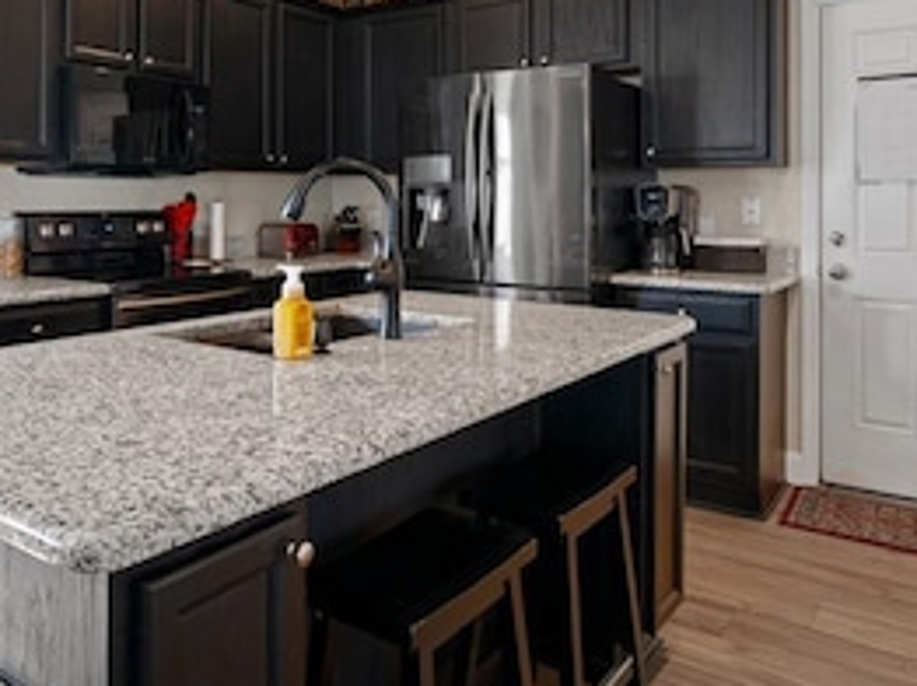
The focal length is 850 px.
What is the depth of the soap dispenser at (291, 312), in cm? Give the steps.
Endpoints: (294, 264), (294, 361)
Physical size ≈ 19.2 cm
Size in the image = 361 - 264 = 97 px
Depth = focal length × physical size / size in the image = 850 × 19.2 / 97 = 168.2 cm
